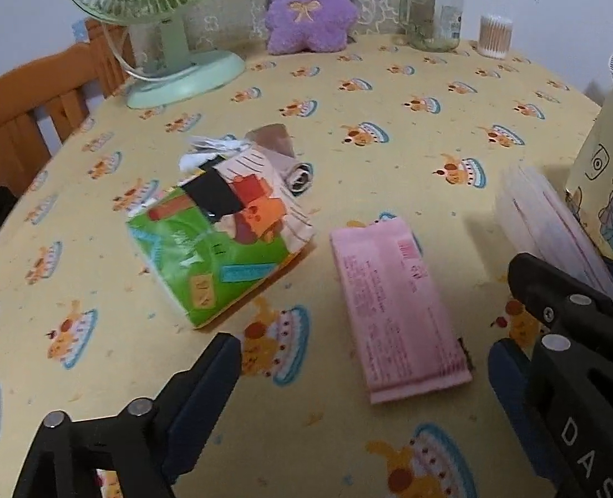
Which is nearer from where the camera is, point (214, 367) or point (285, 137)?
point (214, 367)

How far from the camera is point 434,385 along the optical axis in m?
0.114

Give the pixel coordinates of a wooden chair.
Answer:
[16,122]

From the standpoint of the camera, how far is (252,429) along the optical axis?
0.116 metres

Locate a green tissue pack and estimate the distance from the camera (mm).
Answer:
[221,239], 140 mm

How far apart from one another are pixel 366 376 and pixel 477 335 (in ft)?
0.173

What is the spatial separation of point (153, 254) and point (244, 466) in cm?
8.8

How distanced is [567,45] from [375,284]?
783 millimetres

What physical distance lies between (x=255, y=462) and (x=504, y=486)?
0.298 feet

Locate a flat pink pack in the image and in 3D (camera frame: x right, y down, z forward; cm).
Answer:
[393,300], at (3.6, 2.2, 13.8)

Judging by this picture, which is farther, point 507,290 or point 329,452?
point 507,290

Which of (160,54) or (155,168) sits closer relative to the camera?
(155,168)

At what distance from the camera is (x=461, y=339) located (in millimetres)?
129

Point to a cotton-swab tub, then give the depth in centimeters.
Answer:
(496, 36), 40.7 centimeters

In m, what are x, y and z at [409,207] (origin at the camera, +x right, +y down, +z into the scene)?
(0.059, -0.024, 0.190)

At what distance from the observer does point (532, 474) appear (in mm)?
84

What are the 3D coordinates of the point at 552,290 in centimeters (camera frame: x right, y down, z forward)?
(7.9, 1.4, 9.0)

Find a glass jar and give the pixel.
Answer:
(435, 9)

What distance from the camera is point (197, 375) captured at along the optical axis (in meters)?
0.083

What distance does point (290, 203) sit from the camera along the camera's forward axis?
156 millimetres

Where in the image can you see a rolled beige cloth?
(282, 150)

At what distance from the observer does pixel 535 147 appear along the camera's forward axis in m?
0.229

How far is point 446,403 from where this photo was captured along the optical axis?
0.370 feet
